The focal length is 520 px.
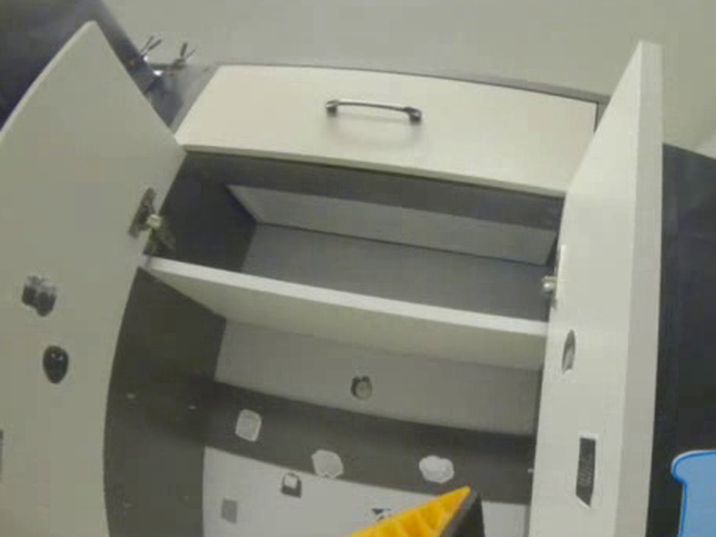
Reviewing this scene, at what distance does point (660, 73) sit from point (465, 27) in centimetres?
198.3

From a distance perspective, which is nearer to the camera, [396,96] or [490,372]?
[396,96]

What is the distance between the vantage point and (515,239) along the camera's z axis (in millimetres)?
626

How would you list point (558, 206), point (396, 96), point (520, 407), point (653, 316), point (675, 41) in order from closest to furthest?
point (653, 316), point (558, 206), point (396, 96), point (520, 407), point (675, 41)

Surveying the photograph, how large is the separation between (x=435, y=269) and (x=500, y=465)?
335 mm

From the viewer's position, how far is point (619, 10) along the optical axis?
1569 millimetres

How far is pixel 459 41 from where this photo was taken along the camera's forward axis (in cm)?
203.5

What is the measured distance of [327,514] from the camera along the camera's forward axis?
26.08 inches

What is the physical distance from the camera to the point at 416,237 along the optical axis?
0.70 metres

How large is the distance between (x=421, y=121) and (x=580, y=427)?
1.322 feet

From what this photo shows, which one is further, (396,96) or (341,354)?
(341,354)

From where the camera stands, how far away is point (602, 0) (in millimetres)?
1557

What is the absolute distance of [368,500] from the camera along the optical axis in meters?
0.66

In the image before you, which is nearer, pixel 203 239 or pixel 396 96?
pixel 396 96

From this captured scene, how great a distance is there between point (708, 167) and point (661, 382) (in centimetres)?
54.5

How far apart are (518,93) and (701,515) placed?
772mm

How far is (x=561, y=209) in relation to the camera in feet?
1.59

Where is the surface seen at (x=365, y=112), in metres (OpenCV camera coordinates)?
(-0.004, -0.194, 0.550)

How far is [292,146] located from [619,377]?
17.66 inches

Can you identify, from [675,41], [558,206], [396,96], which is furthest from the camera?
[675,41]

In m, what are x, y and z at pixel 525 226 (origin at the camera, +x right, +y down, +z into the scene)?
(0.186, -0.054, 0.541)

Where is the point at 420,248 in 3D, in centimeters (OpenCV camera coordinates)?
(9.4, -3.3, 75.7)

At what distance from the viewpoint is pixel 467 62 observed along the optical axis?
7.030ft
